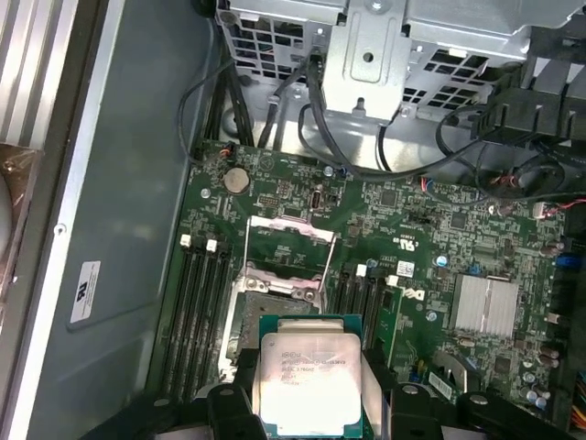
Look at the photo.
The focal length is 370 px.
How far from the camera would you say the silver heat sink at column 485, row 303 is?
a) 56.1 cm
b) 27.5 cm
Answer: b
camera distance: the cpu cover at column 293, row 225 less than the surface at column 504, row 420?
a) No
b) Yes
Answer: a
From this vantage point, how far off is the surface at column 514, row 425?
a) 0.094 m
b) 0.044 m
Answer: a
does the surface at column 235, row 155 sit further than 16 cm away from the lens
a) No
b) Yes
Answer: b
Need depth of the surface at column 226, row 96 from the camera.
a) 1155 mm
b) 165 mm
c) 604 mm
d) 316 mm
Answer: d
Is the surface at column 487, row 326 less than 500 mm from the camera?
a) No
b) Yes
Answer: b
